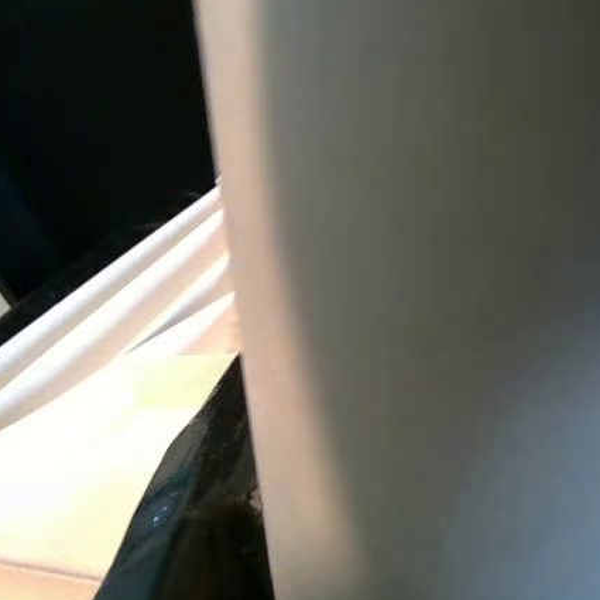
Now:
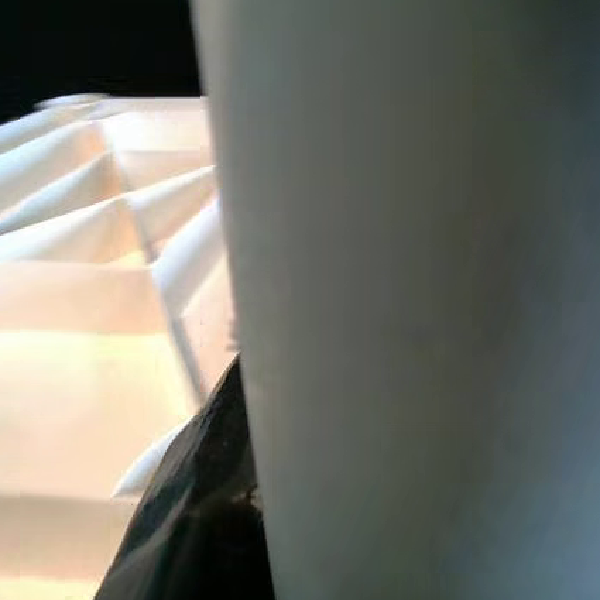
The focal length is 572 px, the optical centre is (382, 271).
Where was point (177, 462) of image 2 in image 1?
on the gripper
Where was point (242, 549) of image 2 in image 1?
on the gripper
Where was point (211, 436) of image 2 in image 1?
on the gripper
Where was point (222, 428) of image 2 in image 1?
on the gripper
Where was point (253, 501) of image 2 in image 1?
on the gripper
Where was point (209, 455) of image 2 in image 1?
on the gripper
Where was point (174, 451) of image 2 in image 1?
on the gripper
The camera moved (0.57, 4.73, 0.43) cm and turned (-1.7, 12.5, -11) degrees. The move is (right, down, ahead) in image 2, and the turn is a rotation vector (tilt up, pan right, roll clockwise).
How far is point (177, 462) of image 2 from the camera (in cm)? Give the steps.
In image 1: it moves with the camera, so can't triangulate
Estimated depth ≈ 6.5 cm
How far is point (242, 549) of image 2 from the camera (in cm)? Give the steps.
In image 1: it moves with the camera, so can't triangulate
Estimated depth ≈ 6.1 cm
